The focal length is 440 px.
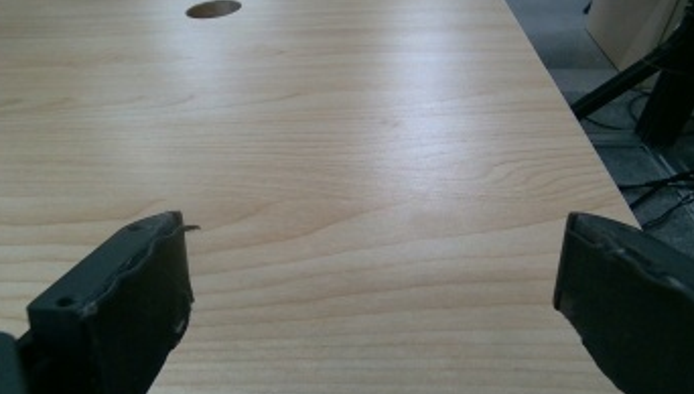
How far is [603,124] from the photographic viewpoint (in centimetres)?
141.6

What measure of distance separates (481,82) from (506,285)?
152 millimetres

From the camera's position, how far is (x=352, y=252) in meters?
0.167

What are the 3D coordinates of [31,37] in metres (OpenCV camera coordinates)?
(-0.267, -0.135, 0.367)

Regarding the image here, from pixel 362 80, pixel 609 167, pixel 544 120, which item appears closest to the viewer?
pixel 544 120

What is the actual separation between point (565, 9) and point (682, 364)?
2.560 m

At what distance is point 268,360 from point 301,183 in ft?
0.285

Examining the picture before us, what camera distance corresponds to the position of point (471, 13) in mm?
353

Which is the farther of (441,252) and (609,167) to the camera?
(609,167)

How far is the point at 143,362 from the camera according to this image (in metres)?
0.071

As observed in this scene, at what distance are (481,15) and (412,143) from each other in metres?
0.184

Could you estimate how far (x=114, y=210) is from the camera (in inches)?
7.56

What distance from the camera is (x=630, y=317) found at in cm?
7.3

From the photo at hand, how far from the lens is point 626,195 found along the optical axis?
1169mm

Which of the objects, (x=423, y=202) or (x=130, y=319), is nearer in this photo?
(x=130, y=319)

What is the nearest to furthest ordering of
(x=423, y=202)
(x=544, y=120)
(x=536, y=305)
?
1. (x=536, y=305)
2. (x=423, y=202)
3. (x=544, y=120)

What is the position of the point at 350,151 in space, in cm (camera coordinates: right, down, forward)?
(0.1, -2.2, 21.7)

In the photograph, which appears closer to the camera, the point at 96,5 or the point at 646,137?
the point at 96,5

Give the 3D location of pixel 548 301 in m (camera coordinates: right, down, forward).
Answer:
(0.067, 0.035, 0.147)

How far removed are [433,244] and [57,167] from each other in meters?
0.190

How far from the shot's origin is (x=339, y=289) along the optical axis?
6.09 inches

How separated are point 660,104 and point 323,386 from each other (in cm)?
145.3

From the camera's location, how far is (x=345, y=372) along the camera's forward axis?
0.131m
